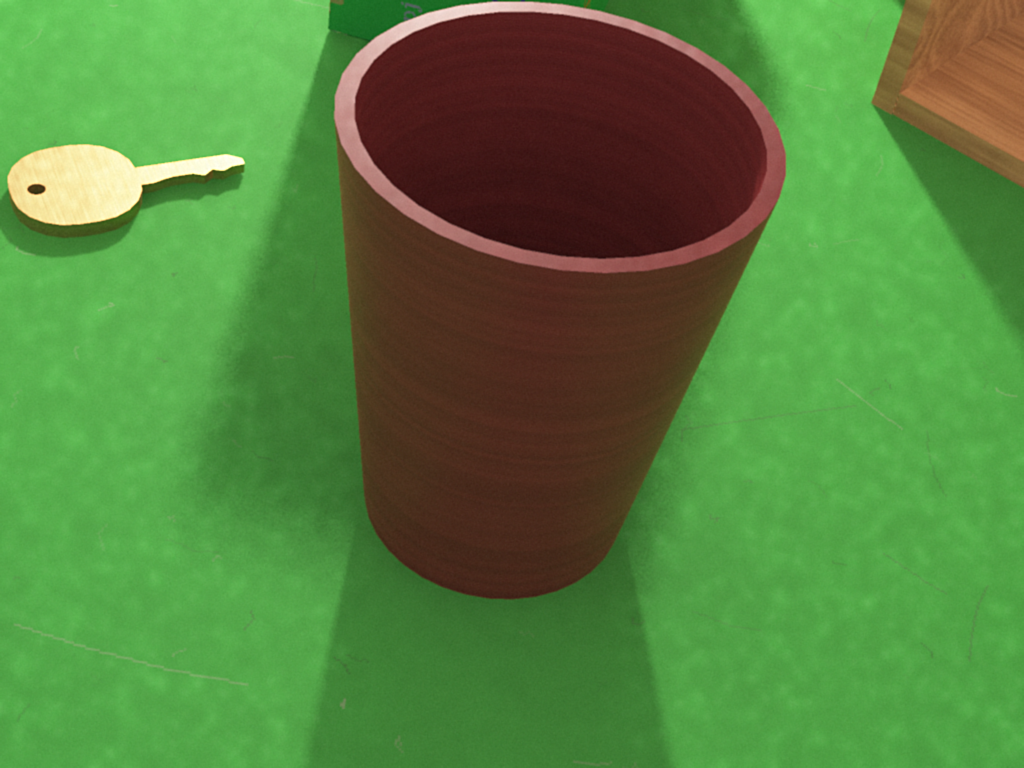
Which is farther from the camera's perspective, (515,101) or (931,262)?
(931,262)

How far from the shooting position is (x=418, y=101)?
27.4 centimetres

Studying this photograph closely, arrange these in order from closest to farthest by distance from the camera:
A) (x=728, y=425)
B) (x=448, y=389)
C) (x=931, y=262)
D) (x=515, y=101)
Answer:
(x=448, y=389), (x=515, y=101), (x=728, y=425), (x=931, y=262)

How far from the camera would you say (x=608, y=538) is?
29.5 cm

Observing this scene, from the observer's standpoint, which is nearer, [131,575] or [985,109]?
[131,575]

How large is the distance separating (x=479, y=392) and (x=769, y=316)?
5.04 inches

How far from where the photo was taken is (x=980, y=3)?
0.431 meters

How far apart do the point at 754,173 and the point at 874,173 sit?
0.518 ft

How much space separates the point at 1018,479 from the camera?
1.096 ft

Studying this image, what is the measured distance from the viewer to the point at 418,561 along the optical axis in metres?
0.292

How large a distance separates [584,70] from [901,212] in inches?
5.57

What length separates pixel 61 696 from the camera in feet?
0.877

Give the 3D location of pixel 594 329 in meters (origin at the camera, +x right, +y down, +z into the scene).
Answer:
(0.012, -0.008, 0.237)

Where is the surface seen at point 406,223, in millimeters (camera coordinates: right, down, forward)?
(-15, -23, 232)

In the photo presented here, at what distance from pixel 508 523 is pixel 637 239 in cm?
5.7

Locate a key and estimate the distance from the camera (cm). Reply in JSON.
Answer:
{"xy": [96, 187], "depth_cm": 35.6}

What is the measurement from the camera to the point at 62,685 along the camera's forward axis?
10.58 inches

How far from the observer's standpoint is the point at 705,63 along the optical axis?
0.885 ft
